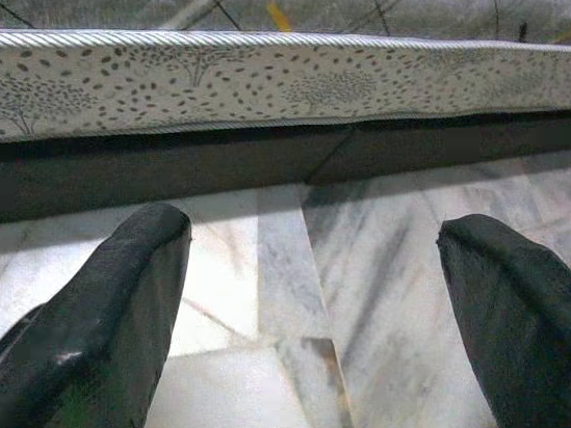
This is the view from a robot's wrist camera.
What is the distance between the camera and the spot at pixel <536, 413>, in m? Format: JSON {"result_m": 0.067}
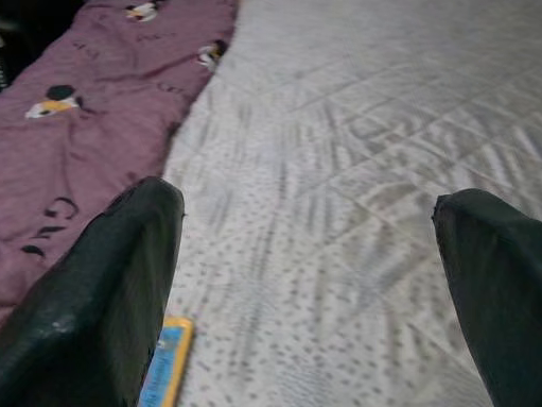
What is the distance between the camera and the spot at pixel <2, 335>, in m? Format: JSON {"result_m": 0.057}
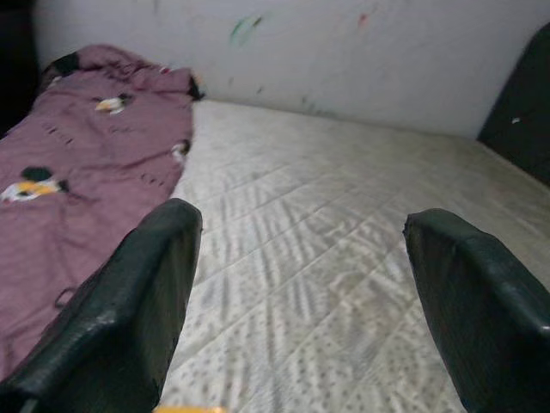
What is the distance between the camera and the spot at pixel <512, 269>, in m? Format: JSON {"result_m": 0.066}
